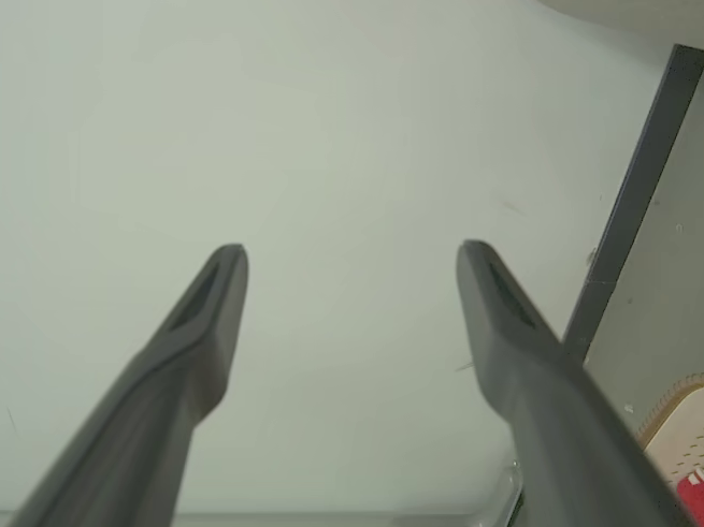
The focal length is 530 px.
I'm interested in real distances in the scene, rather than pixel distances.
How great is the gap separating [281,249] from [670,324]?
473 millimetres

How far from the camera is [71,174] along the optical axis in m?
0.559

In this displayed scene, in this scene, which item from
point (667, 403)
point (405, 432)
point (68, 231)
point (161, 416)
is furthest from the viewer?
point (405, 432)

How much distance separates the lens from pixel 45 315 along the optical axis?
0.652 meters

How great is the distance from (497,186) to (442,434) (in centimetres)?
42.2

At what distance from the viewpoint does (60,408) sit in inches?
29.04

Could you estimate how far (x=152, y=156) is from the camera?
56.1cm

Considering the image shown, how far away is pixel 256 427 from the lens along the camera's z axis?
2.646 ft

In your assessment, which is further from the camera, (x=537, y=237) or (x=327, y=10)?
(x=537, y=237)

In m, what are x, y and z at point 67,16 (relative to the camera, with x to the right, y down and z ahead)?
(-0.270, -0.235, 0.475)

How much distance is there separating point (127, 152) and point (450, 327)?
47.3cm

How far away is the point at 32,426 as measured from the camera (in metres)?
0.748

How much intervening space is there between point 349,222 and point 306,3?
0.818ft

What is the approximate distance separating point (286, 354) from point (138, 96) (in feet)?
1.274

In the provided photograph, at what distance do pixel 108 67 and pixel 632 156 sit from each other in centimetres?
60.2

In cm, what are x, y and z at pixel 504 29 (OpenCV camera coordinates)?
(15.8, -24.3, 54.4)

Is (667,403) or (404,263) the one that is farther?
(404,263)

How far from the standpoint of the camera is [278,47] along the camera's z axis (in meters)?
0.520

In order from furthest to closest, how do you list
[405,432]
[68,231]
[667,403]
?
[405,432] > [68,231] > [667,403]

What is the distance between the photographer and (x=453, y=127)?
595 mm

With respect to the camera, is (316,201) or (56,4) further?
(316,201)

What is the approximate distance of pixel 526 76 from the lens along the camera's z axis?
0.576m

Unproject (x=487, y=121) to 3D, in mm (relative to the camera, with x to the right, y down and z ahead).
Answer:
(152, -160, 598)
